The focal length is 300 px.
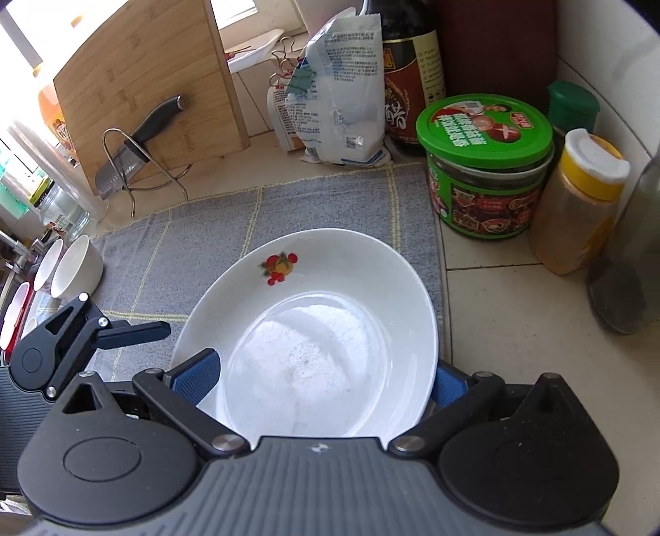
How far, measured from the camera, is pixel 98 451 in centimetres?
4.3

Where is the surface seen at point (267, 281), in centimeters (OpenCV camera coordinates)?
(-3.3, 0.1, 19.5)

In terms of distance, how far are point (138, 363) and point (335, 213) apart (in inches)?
9.41

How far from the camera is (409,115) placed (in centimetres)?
23.7

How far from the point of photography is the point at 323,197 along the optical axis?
0.289 metres

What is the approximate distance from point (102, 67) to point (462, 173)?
0.453 metres

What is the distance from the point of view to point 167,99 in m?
0.260

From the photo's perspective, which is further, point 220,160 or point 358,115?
point 220,160

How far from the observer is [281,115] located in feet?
1.029

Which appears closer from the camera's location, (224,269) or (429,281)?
(429,281)

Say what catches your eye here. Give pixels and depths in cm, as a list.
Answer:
- cutting board [144, 95]: 28.0 cm
- yellow-capped spice bottle [578, 206]: 13.1 cm
- plate [322, 330]: 17.6 cm

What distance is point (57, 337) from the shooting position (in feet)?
0.468

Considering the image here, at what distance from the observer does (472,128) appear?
169 mm

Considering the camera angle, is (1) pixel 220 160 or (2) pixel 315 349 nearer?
(2) pixel 315 349

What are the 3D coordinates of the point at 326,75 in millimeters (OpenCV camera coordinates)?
(7, -182, 229)

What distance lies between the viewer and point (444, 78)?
0.212 meters

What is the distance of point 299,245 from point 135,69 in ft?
1.059

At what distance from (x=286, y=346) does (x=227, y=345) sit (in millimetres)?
38
